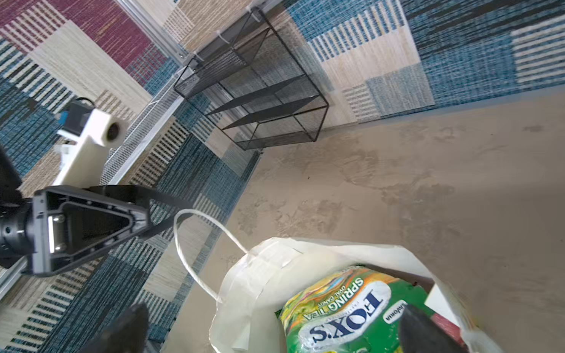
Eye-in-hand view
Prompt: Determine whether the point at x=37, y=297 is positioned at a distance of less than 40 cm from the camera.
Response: no

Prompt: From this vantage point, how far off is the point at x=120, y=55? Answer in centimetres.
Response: 73.4

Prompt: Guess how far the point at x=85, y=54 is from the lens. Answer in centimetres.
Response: 67.5

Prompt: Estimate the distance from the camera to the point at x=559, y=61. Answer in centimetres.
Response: 45.8

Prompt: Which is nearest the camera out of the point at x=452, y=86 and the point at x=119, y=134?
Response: point at x=119, y=134

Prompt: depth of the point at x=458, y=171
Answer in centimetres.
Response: 48.0

